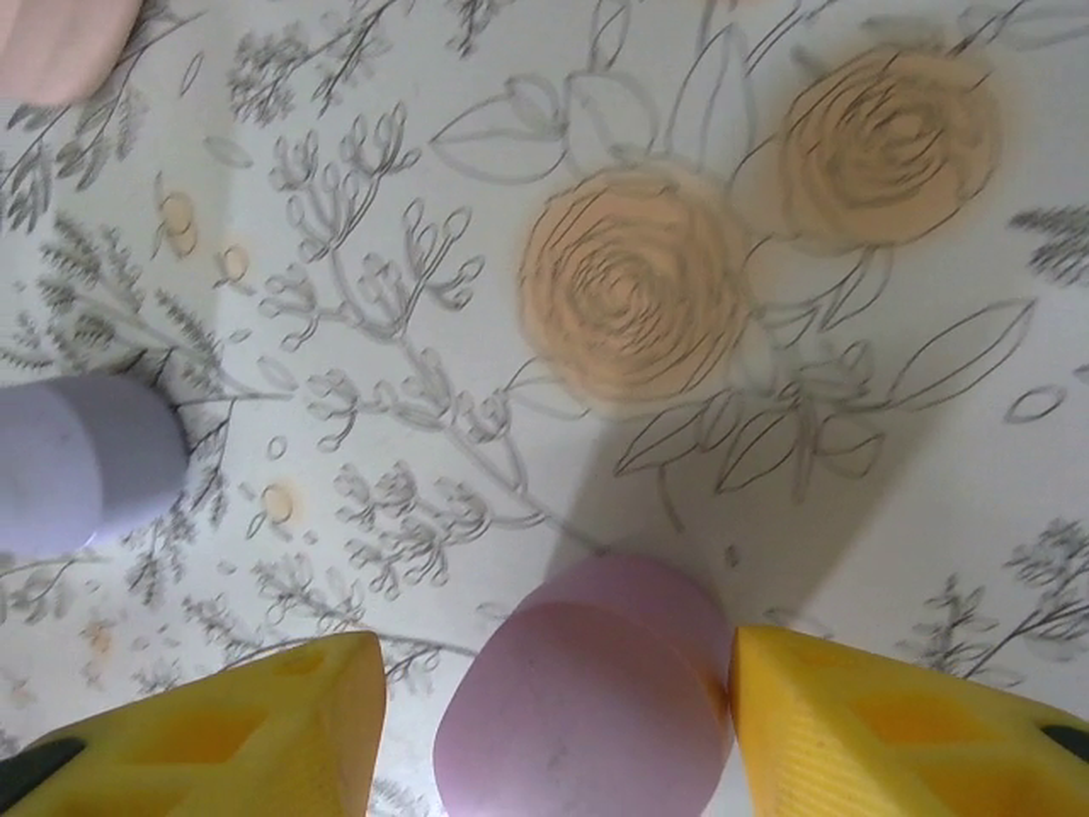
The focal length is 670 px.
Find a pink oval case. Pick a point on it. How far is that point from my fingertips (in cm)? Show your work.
Where the fingertips would meet: pixel (557, 661), depth: about 9.3 cm
Pink oval case: pixel (587, 698), depth: about 9.4 cm
Forward = object depth - fingertip depth = 9.4 - 9.3 = 0.1 cm
Right of the fingertips: about 0.4 cm
Down from the fingertips: about 0.6 cm
Total distance = sqrt(forward^2 + right^2 + down^2) = sqrt(0.1^2 + 0.4^2 + 0.6^2) = 0.7 cm
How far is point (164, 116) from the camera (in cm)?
14.6
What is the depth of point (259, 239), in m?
0.140
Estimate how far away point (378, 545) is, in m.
0.143
